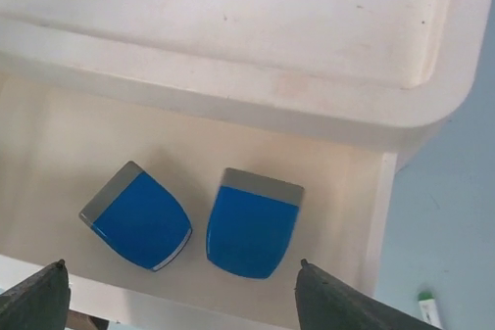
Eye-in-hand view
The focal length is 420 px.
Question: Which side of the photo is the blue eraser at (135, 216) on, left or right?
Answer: left

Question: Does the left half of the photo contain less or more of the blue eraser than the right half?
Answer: more

